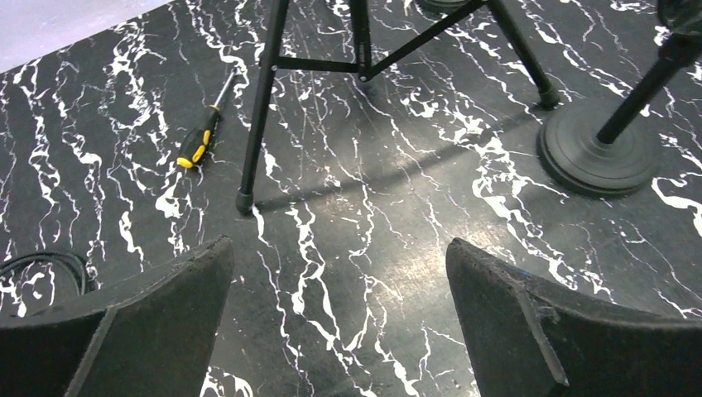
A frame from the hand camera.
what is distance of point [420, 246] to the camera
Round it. 35 cm
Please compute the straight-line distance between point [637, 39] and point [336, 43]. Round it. 36 cm
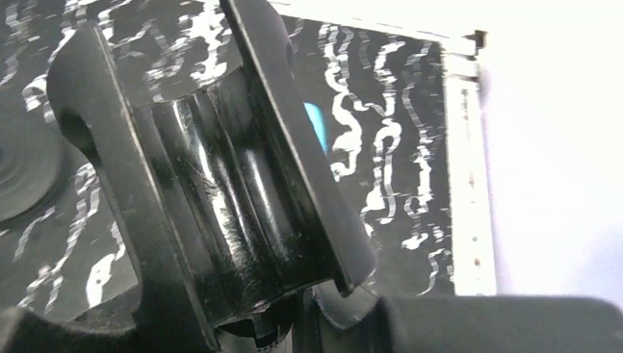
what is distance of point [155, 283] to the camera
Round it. 6 cm
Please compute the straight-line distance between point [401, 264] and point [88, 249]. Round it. 26 cm
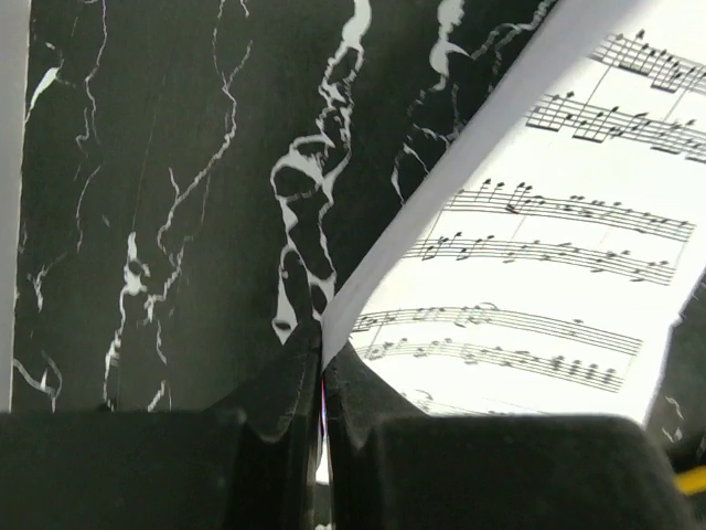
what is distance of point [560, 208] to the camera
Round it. 20 cm
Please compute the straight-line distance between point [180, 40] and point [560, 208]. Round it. 16 cm
